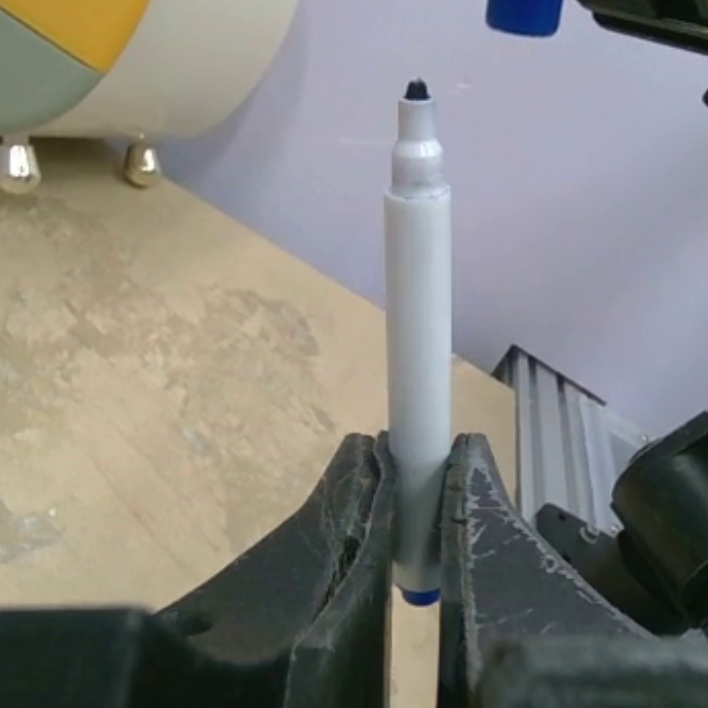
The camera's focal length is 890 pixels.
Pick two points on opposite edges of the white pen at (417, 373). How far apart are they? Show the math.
Physical size ≈ 7.5 cm
Edge pixels: (417, 81), (417, 604)
Apparent size = 604 − 81 = 523 px
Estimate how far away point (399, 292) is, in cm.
12.0
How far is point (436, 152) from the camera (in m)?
0.114
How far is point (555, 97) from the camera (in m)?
0.675
